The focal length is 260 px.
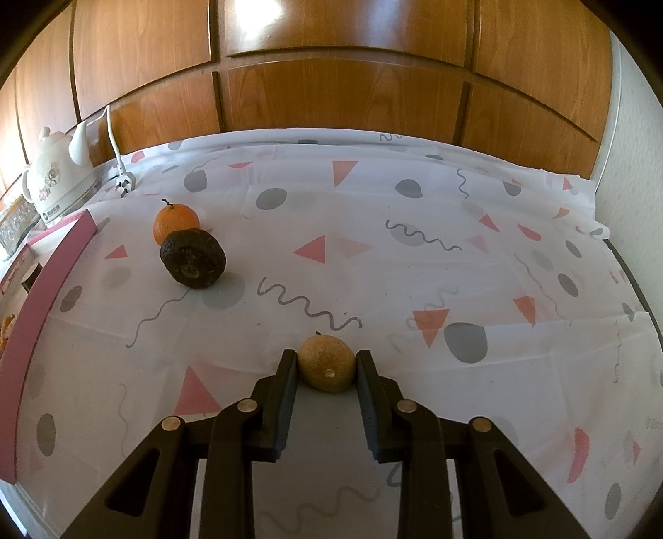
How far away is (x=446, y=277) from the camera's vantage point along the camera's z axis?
6.55 inches

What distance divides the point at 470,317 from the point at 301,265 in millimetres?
117

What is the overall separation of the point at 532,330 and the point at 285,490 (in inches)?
7.04

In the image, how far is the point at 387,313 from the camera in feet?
0.477

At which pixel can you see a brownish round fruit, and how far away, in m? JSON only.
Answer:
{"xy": [327, 369], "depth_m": 0.107}

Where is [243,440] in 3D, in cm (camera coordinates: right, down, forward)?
(-2.4, 4.5, 6.3)

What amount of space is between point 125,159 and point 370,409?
53.5 cm

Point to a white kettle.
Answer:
(54, 183)

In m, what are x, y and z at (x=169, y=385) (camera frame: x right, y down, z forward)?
(-0.082, 0.051, 0.108)

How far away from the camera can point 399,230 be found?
20.0 cm

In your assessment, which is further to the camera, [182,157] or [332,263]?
[182,157]

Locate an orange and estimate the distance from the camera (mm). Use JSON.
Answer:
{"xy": [175, 222], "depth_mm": 167}

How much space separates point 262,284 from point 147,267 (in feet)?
0.336

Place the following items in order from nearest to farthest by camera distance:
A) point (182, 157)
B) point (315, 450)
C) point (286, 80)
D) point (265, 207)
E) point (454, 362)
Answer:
1. point (315, 450)
2. point (454, 362)
3. point (265, 207)
4. point (286, 80)
5. point (182, 157)

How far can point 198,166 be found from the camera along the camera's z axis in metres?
0.298

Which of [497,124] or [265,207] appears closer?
[265,207]

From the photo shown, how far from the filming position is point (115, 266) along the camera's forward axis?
16.5cm

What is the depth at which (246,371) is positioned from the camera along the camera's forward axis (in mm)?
119

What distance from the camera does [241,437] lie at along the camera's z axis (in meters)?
0.063

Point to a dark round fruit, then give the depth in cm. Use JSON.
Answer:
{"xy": [194, 259], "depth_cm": 13.8}

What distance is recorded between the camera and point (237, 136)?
12.81 inches
